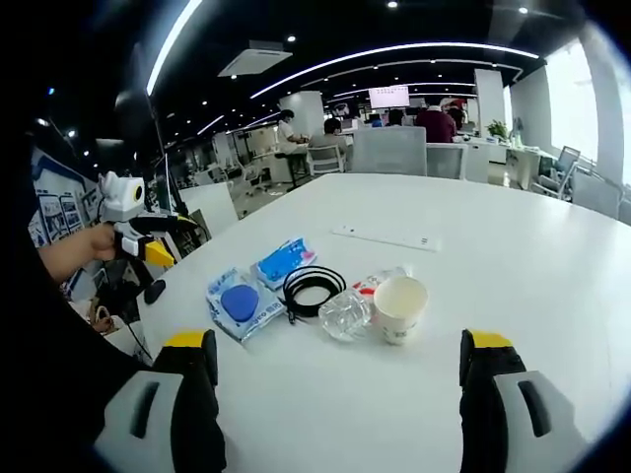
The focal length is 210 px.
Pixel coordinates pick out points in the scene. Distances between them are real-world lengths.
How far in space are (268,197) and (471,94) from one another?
579.8cm

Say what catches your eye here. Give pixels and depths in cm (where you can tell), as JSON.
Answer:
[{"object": "thin strip", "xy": [386, 236], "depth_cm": 53.4}, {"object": "tabletop", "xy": [552, 257]}]

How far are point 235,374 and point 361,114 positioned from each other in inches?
158.70

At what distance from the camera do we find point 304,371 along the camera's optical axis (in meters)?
0.26

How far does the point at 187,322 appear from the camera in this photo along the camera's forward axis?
36.1 centimetres

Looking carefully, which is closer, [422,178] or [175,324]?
[175,324]

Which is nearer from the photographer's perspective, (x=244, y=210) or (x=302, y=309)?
(x=302, y=309)

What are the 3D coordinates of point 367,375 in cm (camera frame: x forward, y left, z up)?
(24.1, -4.7, -18.9)

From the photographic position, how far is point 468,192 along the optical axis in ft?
2.33

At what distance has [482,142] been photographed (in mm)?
2145

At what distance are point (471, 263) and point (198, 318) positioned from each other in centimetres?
61.9

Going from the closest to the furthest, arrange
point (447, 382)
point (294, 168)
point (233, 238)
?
point (447, 382) → point (233, 238) → point (294, 168)

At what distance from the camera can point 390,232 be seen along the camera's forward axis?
1.801 ft

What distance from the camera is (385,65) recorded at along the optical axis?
3646 millimetres

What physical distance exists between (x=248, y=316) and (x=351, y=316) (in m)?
0.20

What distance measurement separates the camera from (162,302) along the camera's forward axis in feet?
1.41

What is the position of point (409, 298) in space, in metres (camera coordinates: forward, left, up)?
(0.252, -0.100, -0.076)

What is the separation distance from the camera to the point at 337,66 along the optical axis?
3.65m
